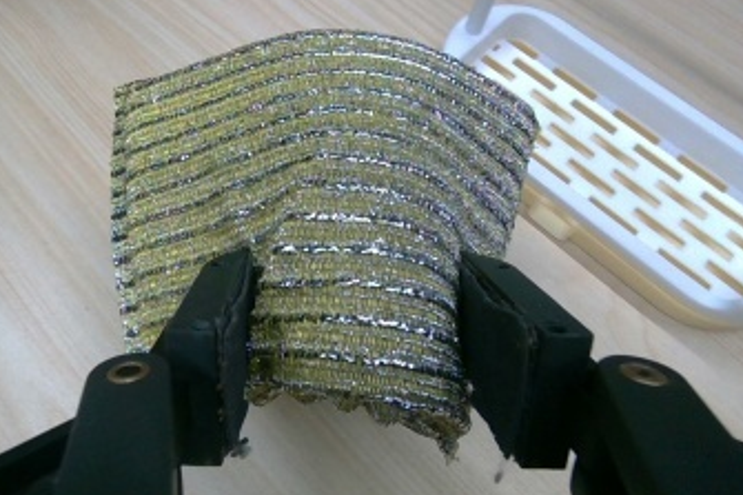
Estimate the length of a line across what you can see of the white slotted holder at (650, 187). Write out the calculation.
Physical span ≈ 7.4 cm
Edges: (572, 238), (669, 92)
Apparent span = √((669 − 572)² + (238 − 92)²) = 175 px
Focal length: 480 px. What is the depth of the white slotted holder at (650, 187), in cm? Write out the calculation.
Distance from the camera = focal length × physical span ÷ apparent span = 480 × 7.4 ÷ 175 = 20.3 cm
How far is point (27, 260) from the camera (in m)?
0.20
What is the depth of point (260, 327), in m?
0.09
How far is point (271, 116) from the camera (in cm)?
10.4
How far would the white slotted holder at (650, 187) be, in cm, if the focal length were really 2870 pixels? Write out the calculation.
Distance from the camera = focal length × physical span ÷ apparent span = 2870 × 7.4 ÷ 175 = 121.4 cm
